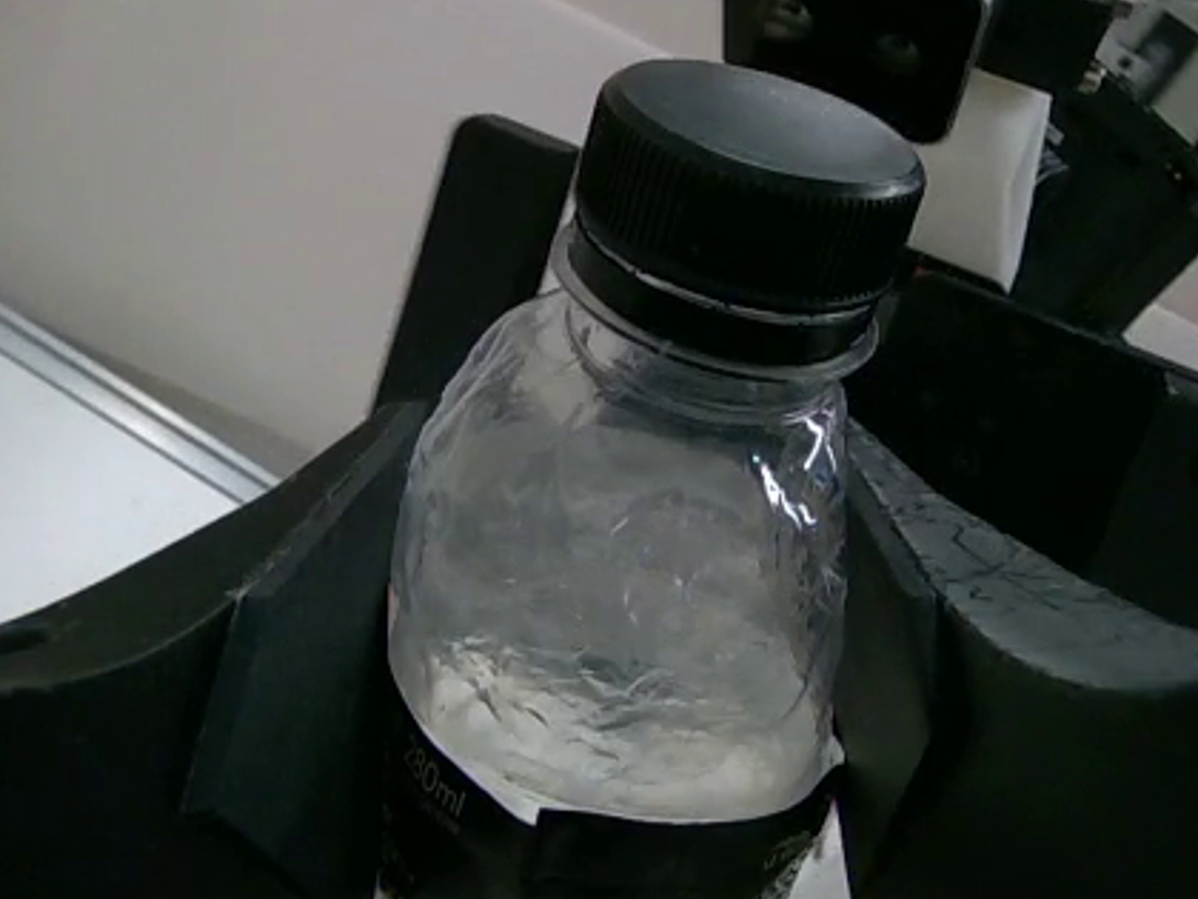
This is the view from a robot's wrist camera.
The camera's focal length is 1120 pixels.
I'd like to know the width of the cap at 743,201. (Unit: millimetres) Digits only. 30
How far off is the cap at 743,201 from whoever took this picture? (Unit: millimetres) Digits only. 94
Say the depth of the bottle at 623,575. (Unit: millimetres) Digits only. 102
